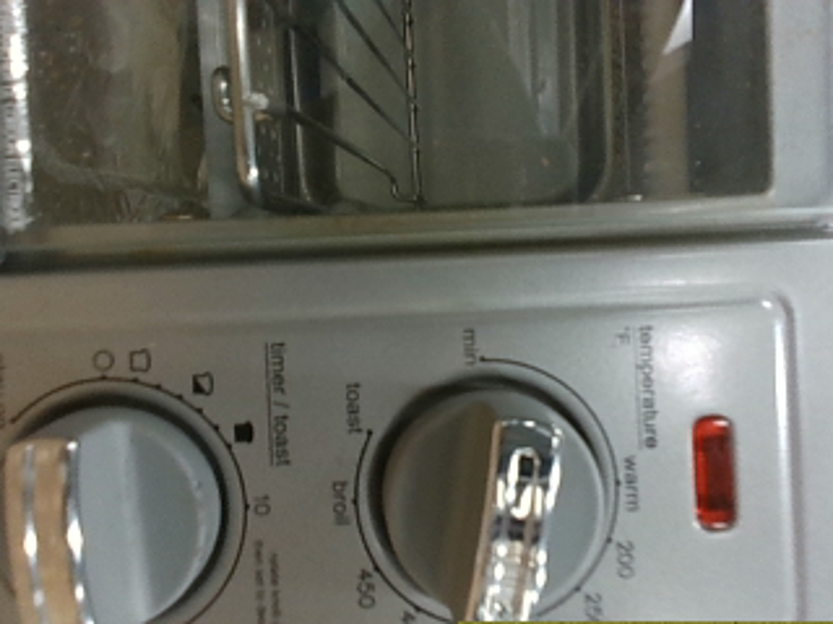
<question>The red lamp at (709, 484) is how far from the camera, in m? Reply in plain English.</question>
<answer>The depth of the red lamp at (709, 484) is 0.135 metres.</answer>
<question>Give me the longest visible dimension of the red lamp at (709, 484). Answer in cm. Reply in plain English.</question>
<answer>The overall length of the red lamp at (709, 484) works out to 2.0 centimetres.</answer>
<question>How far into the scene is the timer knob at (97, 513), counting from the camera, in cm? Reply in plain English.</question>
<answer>The timer knob at (97, 513) appears at a camera distance of 11.6 centimetres.</answer>
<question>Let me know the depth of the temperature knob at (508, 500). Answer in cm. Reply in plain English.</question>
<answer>The distance between the lens and the temperature knob at (508, 500) is 10.9 centimetres.</answer>
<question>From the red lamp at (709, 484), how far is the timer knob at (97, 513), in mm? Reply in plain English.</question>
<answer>The segment joining the red lamp at (709, 484) and the timer knob at (97, 513) has a length of 97 millimetres.</answer>
